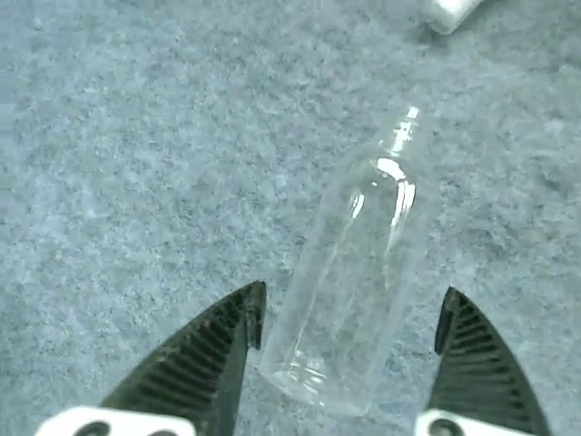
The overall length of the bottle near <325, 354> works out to 5.3 inches.
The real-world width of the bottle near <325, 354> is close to 1.8 inches.
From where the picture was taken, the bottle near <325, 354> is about 6.6 inches away.
